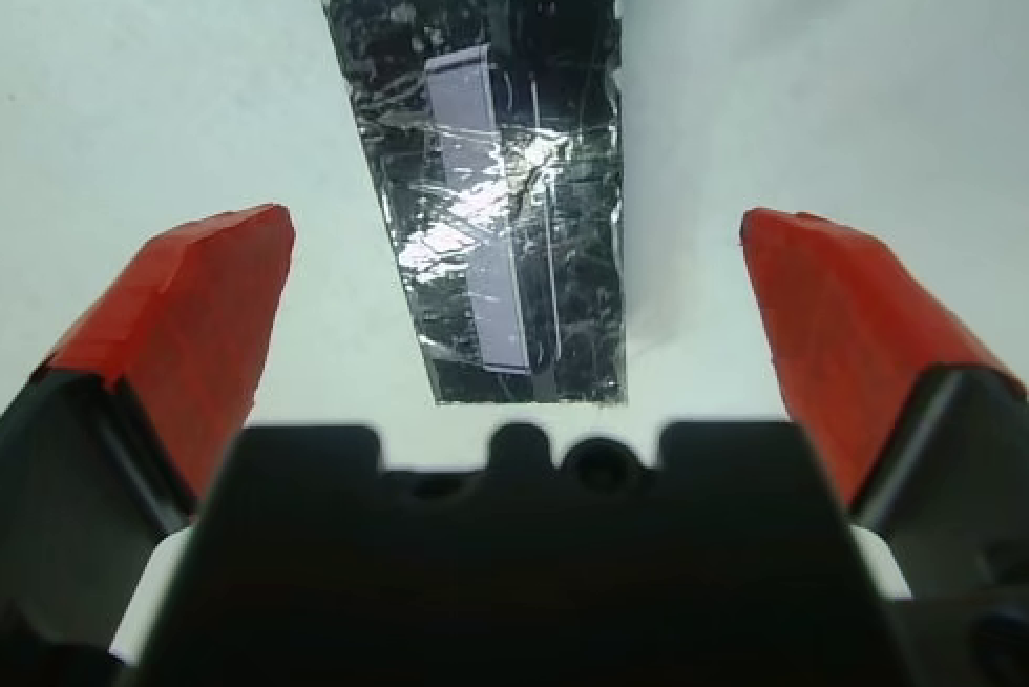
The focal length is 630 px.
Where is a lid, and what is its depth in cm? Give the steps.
Pixel: (494, 219)
Endpoints: (371, 170), (623, 166)
Span in pixels = sqrt((623 - 371)**2 + (170 - 166)**2) = 252 px
True span ~ 5.9 cm
Distance from the camera = focal length * true span / span in pixels = 630 * 5.9 / 252 = 14.8 cm
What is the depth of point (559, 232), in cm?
15.5
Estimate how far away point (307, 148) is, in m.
0.177
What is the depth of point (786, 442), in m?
0.057
